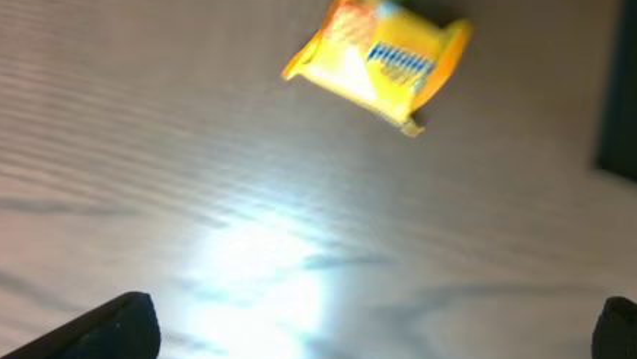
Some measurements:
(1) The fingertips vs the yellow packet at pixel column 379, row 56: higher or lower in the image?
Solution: lower
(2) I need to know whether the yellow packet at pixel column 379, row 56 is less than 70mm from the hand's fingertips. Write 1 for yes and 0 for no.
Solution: 0
